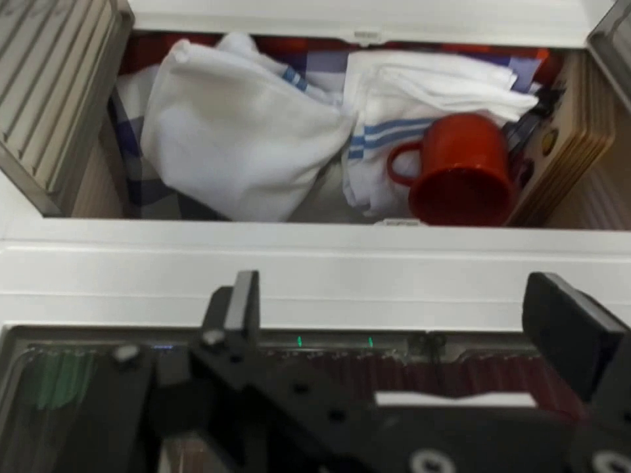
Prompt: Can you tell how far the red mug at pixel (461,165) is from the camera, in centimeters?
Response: ~40.3 cm

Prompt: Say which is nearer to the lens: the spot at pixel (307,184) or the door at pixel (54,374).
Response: The door at pixel (54,374)

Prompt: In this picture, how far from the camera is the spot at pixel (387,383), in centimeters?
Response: ~22.3 cm

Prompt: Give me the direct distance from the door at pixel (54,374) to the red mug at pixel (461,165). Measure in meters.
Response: ~0.327 m

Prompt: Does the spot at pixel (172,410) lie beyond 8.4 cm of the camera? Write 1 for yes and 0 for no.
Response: 1

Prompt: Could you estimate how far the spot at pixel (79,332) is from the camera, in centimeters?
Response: ~22.2 cm

